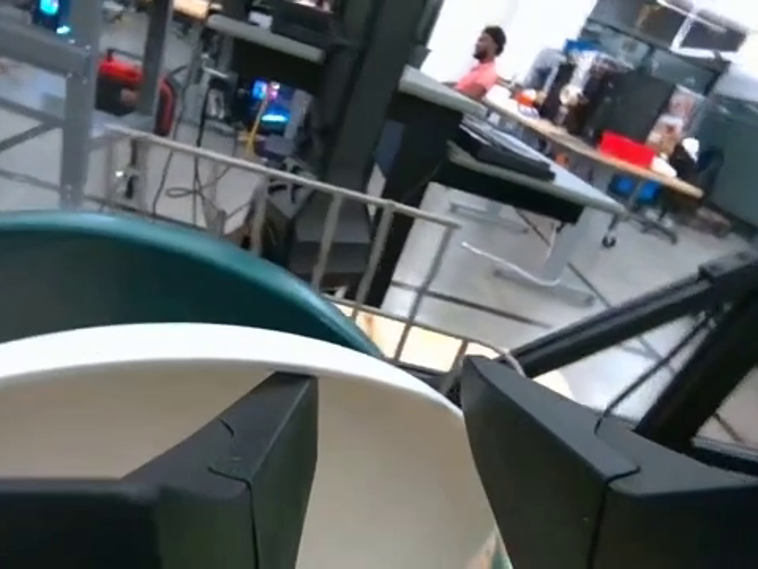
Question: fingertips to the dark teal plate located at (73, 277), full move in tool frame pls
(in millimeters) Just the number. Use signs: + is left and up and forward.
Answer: [88, 9, 42]

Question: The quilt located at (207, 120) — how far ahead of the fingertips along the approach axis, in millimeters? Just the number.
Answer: quilt not visible

